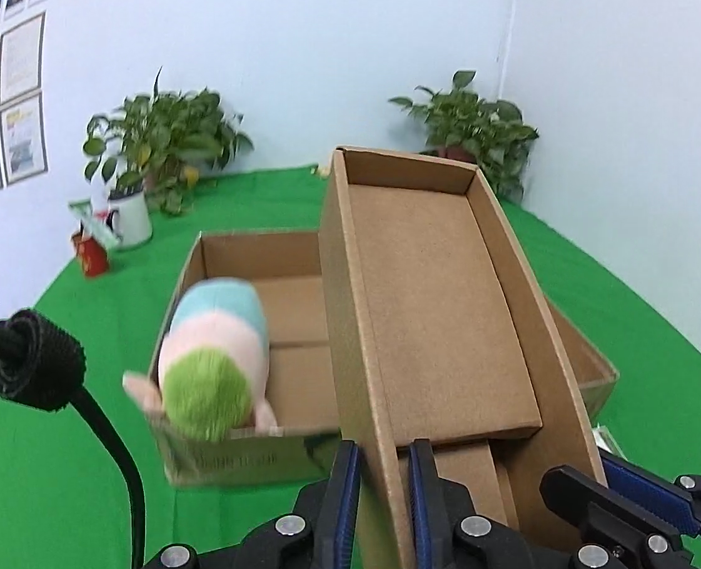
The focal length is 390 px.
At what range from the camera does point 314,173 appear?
122.2 centimetres

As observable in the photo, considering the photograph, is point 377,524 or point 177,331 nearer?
point 377,524

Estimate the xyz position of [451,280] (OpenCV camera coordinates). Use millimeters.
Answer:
(51, -3, 193)

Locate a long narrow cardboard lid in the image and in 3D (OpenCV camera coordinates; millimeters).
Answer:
(431, 305), at (39, 10, 181)

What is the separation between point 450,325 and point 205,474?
0.800ft

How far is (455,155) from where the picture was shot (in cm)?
119.1

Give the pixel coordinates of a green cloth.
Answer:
[44, 510]

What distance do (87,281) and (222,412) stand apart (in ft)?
1.791

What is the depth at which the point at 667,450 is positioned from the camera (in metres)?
0.319

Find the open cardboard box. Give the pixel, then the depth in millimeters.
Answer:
(287, 317), 501 millimeters

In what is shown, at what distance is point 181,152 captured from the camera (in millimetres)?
922

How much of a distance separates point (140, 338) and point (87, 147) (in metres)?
0.659

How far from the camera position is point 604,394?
0.334 m

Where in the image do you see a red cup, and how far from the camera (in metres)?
[91,255], 0.603 metres

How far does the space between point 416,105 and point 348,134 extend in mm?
256

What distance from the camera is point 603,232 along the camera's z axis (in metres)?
0.811

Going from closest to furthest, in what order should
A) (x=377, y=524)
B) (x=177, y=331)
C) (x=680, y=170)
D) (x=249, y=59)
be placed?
(x=377, y=524) < (x=177, y=331) < (x=680, y=170) < (x=249, y=59)

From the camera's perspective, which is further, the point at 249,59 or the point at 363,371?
the point at 249,59

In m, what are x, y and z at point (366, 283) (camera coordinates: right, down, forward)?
(0.007, -0.001, 0.182)

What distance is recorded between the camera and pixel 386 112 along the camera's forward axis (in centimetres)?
127.2

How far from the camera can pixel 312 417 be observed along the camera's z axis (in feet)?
1.182

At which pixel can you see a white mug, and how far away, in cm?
[128,217], 69.7 cm
